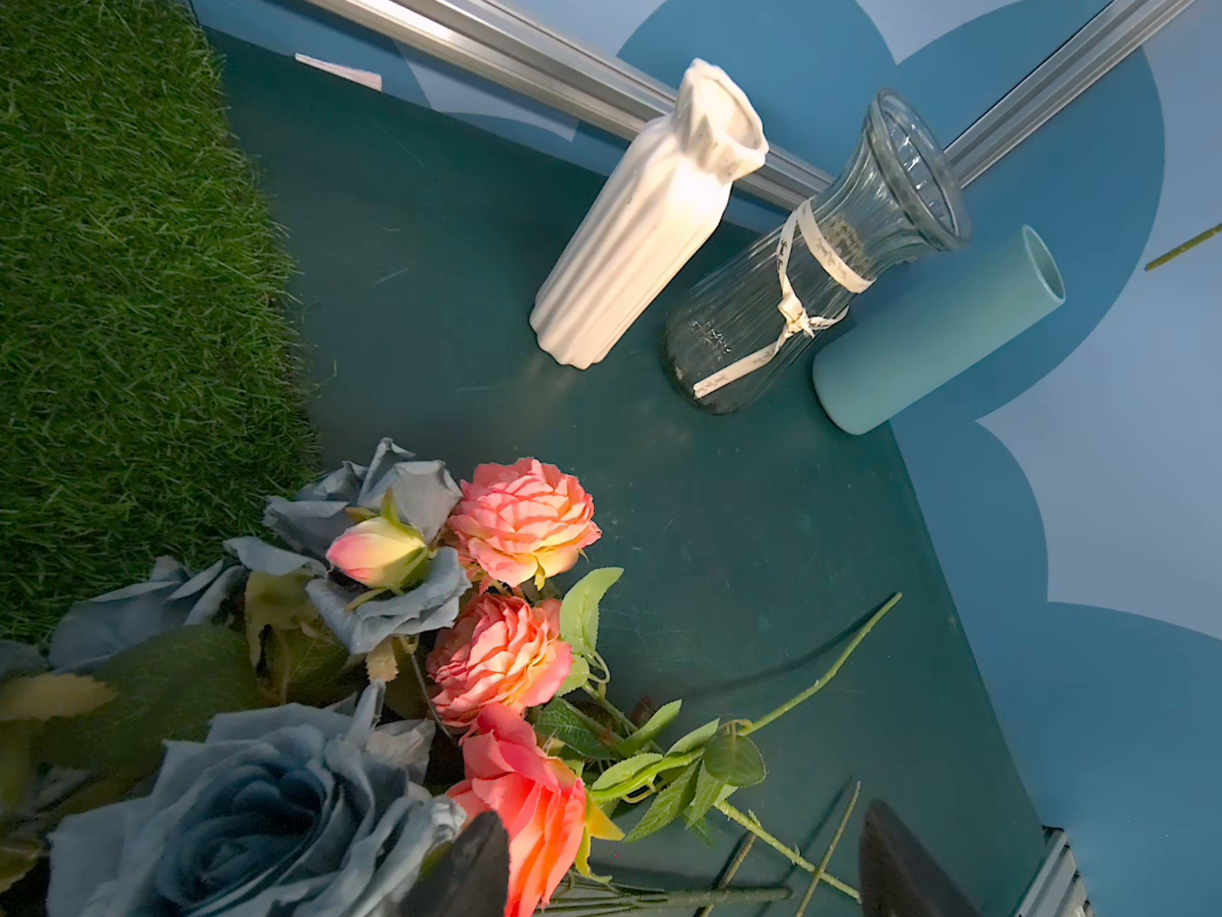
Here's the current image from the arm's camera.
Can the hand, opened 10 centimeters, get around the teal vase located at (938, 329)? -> Yep
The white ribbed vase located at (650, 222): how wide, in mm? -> 56 millimeters
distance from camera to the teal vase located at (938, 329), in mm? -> 468 millimeters
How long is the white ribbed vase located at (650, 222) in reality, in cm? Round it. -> 18 centimeters
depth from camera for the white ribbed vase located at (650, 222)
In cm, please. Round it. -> 27 centimeters
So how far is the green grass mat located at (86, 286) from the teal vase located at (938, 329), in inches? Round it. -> 21 inches
